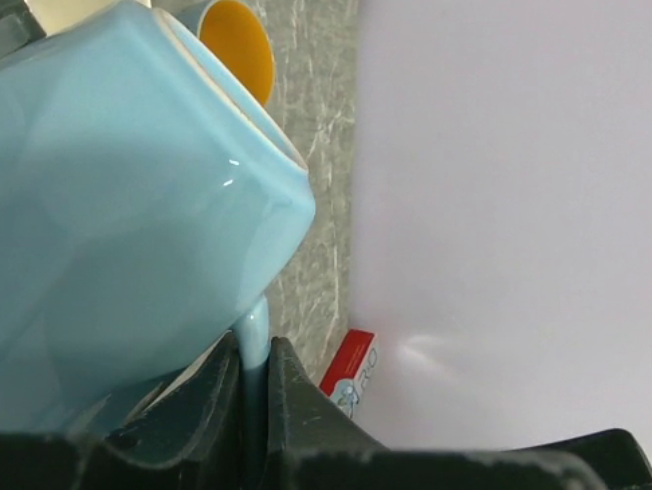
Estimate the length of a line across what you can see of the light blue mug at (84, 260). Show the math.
Actual size ≈ 7.2 cm
Endpoints: (84, 22), (84, 410)
Apparent size = 410 - 22 = 388 px
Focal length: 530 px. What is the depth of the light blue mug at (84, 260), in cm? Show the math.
Distance from the camera = focal length · actual size / apparent size = 530 · 7.2 / 388 = 9.8 cm
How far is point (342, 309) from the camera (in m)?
0.75
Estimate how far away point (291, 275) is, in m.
0.64
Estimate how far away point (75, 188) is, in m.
0.09
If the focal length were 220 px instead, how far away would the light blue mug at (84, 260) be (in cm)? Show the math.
Distance from the camera = focal length · actual size / apparent size = 220 · 7.2 / 388 = 4.1 cm
